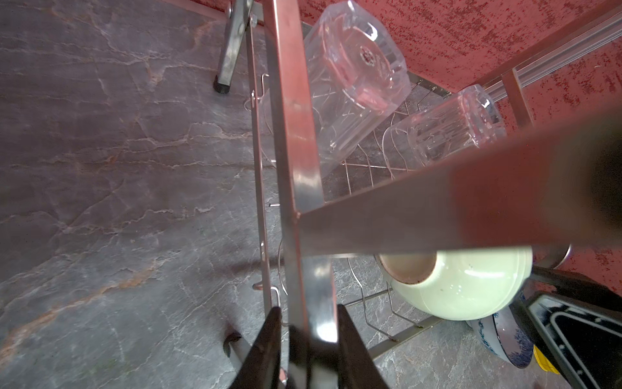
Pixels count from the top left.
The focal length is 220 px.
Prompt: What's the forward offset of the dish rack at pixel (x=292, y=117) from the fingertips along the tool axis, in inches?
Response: ~1.0 in

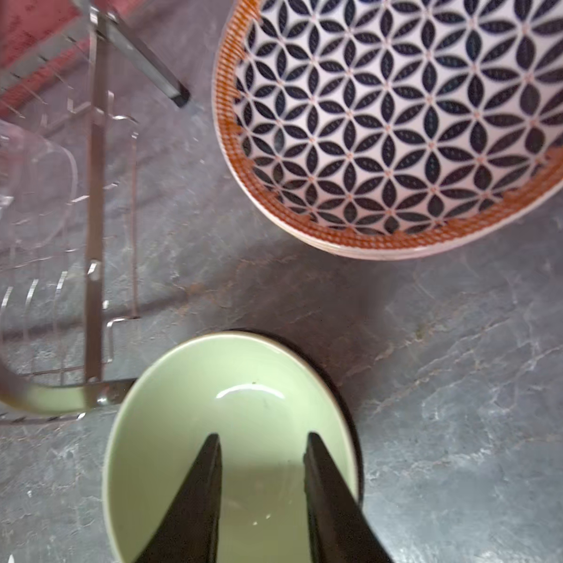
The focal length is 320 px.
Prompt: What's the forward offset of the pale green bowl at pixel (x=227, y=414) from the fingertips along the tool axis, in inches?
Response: ~2.7 in

